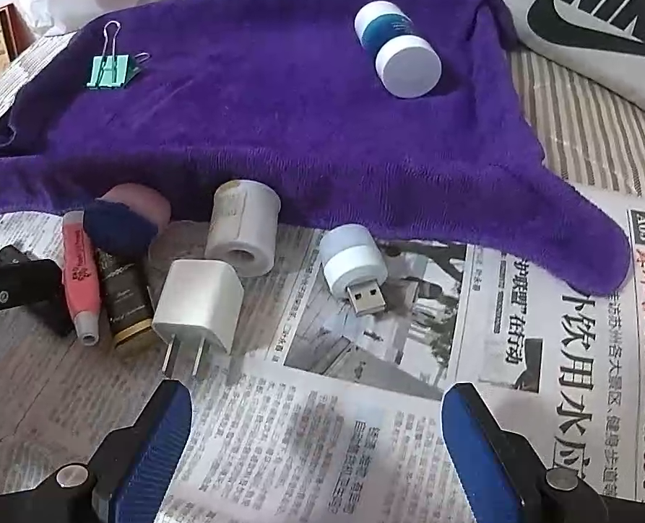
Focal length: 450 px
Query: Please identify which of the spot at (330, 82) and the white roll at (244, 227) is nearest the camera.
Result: white roll at (244, 227)
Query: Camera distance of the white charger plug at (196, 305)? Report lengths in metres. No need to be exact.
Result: 0.15
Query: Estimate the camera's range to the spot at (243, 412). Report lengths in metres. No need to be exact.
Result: 0.15
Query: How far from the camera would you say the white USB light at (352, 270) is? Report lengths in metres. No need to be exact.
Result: 0.16
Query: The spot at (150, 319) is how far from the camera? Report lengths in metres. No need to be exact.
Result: 0.17
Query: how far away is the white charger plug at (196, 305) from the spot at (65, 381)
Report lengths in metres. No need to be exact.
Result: 0.08
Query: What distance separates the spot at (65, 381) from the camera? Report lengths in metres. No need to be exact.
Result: 0.16
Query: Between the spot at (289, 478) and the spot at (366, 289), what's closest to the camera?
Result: spot at (289, 478)
